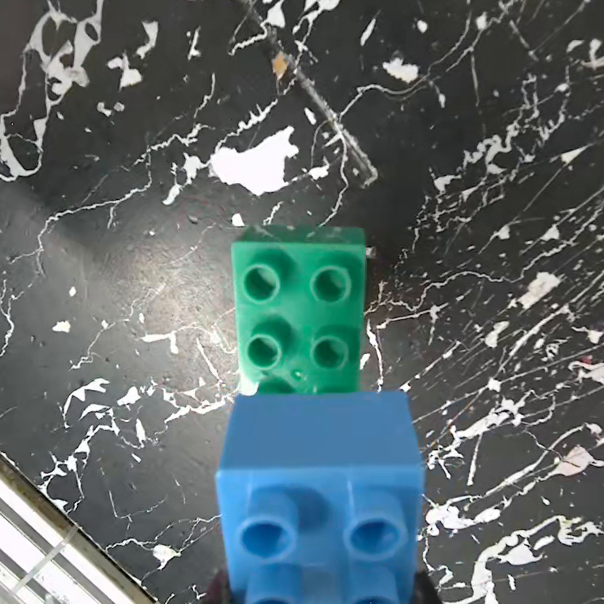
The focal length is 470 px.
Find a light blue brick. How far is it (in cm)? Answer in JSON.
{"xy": [323, 467], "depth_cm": 7.1}
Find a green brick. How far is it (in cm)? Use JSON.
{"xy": [299, 270], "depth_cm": 11.2}
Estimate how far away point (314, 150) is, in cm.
21.5
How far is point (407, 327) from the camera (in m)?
0.237
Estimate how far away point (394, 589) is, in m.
0.077
